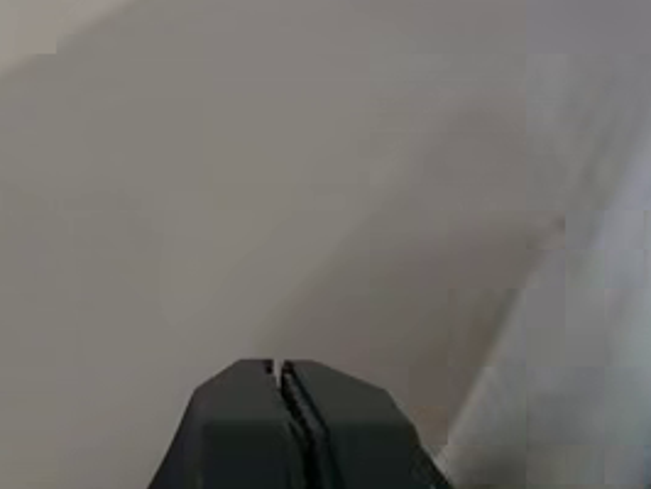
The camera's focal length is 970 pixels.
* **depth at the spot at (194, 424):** 0.076 meters
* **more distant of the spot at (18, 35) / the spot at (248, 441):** The spot at (18, 35)
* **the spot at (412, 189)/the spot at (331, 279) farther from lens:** The spot at (412, 189)
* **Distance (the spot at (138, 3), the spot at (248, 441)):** 0.280 meters
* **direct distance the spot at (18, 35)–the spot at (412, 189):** 0.138 meters
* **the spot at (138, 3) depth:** 0.329 meters
